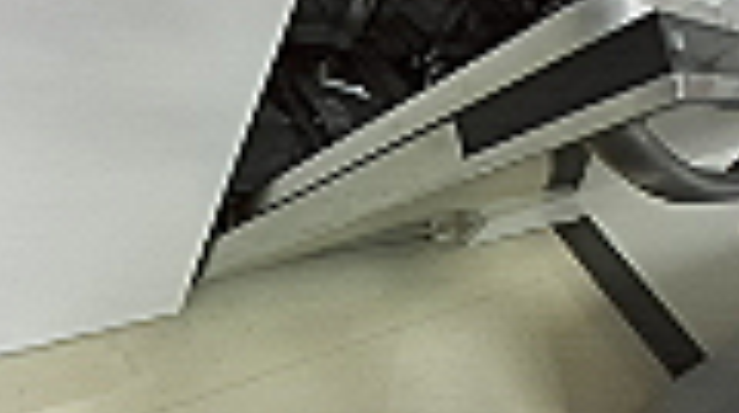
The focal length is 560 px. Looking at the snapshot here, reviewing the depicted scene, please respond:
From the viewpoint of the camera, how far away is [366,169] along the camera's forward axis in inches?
24.30

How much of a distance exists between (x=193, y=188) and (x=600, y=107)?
18.50 inches

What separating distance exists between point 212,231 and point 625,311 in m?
1.19

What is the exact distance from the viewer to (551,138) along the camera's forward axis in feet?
1.30

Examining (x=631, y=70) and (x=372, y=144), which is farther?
(x=372, y=144)

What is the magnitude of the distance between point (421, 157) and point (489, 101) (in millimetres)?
108

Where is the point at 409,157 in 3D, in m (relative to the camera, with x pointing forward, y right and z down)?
(0.546, 0.040, -0.048)

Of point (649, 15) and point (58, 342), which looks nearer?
point (649, 15)

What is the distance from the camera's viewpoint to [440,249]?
55.64 inches

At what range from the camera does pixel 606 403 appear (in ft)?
4.09

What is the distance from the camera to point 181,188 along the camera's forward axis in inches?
26.14

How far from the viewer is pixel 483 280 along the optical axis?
1355mm

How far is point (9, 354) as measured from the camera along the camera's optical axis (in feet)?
2.65

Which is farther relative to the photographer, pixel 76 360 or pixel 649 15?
pixel 76 360

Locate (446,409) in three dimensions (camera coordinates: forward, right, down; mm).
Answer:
(1048, 148, 391)

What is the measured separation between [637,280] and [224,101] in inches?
50.20

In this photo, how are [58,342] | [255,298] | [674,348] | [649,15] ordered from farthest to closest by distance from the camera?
[674,348]
[255,298]
[58,342]
[649,15]

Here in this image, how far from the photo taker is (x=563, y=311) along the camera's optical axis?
1.42m

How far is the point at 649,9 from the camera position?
0.34 meters

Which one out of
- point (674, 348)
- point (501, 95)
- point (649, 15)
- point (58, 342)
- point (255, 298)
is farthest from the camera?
point (674, 348)

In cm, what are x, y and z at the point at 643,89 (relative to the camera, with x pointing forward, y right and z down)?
(34.3, 17.2, -7.4)

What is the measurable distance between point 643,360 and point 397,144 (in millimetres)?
1202

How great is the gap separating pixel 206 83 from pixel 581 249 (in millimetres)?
1301
